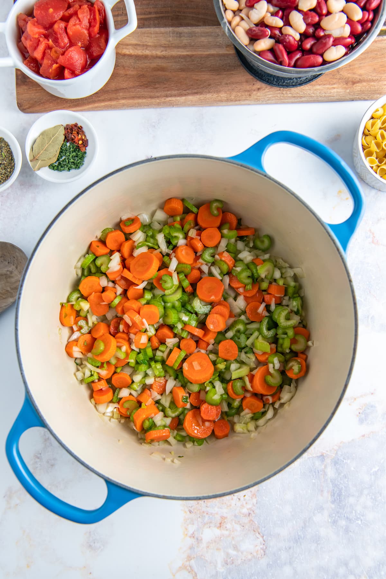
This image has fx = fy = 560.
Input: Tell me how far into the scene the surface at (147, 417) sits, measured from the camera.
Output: 505 millimetres
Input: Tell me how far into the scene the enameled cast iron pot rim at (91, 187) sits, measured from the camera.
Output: 442 millimetres
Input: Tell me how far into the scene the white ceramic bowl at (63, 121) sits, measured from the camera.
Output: 546 millimetres
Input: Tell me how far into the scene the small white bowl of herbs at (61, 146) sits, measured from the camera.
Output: 539 millimetres
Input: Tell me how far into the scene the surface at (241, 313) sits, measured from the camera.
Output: 529 millimetres
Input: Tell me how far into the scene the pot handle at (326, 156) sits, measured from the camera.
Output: 451 millimetres
